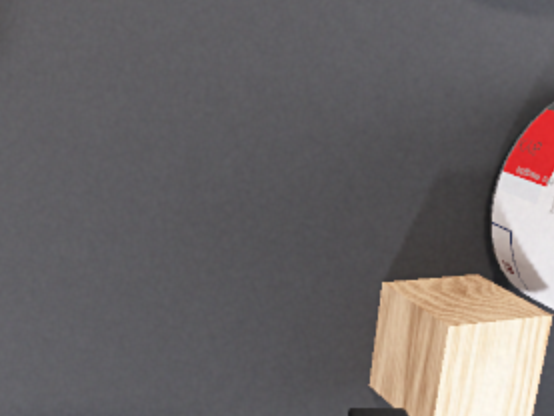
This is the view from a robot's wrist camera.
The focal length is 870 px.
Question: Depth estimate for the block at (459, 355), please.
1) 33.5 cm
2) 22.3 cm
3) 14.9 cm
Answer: 2

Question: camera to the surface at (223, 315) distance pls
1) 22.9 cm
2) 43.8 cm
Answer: 1

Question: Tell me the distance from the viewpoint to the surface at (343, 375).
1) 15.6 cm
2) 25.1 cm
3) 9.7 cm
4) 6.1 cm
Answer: 2

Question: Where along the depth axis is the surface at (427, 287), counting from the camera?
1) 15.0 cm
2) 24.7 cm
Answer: 2

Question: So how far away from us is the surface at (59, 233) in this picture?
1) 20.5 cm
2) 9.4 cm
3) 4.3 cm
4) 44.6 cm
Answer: 1

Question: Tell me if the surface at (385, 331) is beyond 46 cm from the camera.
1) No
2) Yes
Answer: 1

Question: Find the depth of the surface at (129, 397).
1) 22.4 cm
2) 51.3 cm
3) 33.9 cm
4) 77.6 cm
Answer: 1

